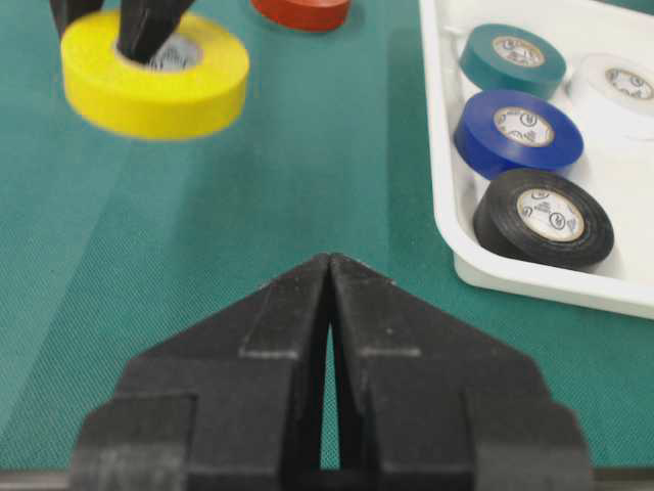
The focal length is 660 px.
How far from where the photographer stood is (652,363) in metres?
0.320

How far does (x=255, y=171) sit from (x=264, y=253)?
0.058 m

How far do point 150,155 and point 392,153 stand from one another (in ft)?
0.452

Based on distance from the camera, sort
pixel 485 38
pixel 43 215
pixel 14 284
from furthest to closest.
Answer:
pixel 485 38 > pixel 43 215 > pixel 14 284

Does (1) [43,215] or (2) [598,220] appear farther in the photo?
(2) [598,220]

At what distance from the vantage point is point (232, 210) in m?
0.334

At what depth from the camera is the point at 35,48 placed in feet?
1.281

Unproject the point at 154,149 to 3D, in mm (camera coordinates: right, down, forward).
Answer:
(-89, -56, 353)

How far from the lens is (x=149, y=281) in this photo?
295 mm

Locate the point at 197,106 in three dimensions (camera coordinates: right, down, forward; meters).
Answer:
(-0.042, -0.050, 0.226)

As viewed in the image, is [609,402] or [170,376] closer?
[170,376]

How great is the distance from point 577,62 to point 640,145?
4.16 inches

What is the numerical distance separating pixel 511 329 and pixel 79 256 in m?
0.203

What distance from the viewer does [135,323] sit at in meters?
0.279

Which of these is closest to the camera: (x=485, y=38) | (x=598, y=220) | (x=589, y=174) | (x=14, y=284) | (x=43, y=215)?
(x=14, y=284)

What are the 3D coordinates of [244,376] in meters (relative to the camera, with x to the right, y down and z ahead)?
(-0.010, 0.015, 0.081)

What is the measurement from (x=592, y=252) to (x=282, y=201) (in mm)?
157

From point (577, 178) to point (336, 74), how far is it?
16.7 cm

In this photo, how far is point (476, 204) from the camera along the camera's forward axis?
0.376 m

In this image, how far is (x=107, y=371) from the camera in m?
0.262

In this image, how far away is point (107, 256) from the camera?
30.0cm

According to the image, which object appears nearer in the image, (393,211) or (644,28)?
(393,211)

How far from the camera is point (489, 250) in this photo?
0.336 meters
